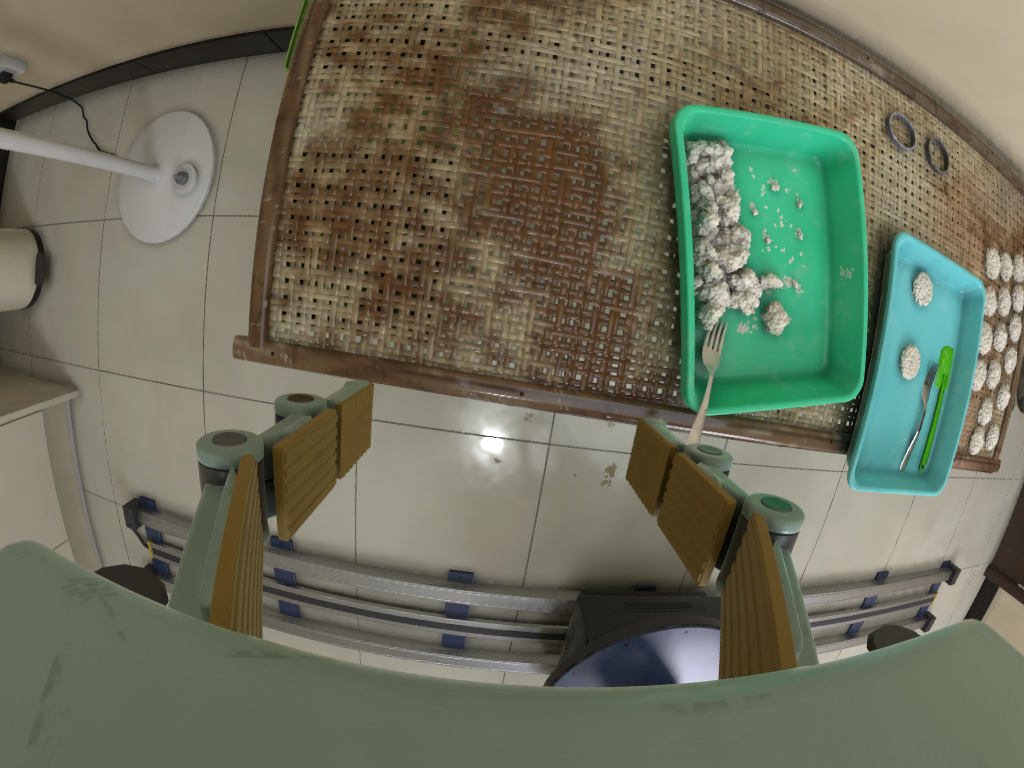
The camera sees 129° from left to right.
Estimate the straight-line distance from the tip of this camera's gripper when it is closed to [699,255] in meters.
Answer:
0.361

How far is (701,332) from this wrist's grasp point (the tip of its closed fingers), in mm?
379

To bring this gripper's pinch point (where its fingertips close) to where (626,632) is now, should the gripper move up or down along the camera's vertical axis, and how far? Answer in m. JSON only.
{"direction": "down", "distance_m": 0.445}

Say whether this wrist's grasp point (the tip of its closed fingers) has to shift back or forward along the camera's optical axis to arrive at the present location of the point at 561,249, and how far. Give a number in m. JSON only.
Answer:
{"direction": "forward", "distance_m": 0.286}

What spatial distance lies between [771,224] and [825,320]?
5.77 inches

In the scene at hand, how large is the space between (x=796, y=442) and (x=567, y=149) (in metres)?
0.473

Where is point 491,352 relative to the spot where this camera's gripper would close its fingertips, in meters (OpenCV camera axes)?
(-0.019, -0.062, 0.308)

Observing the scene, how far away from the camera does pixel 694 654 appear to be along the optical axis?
2.491 feet

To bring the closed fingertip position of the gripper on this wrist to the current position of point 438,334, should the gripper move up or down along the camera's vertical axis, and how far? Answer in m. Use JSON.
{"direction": "up", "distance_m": 0.082}

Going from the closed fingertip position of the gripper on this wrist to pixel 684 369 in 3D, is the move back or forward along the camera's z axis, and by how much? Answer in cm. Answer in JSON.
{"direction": "forward", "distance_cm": 25.6}

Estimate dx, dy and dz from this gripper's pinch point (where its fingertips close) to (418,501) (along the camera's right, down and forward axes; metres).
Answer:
(-0.199, 0.228, 0.753)

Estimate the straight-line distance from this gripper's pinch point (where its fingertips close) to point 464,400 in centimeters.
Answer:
71.4

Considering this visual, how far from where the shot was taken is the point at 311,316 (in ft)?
1.622

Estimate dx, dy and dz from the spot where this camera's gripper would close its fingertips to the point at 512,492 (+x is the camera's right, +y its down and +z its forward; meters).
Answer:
(0.005, 0.204, 0.752)

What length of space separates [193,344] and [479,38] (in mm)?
879

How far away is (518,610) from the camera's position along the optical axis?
1020 mm

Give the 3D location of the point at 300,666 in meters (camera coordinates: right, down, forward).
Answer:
(-0.015, 0.020, 0.026)

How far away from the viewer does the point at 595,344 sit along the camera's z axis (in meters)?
0.506

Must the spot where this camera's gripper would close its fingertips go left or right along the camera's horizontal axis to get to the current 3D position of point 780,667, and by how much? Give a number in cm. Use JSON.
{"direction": "right", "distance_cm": 4.8}

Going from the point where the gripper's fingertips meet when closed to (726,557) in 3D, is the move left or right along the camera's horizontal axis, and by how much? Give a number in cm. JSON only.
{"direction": "right", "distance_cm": 7.3}
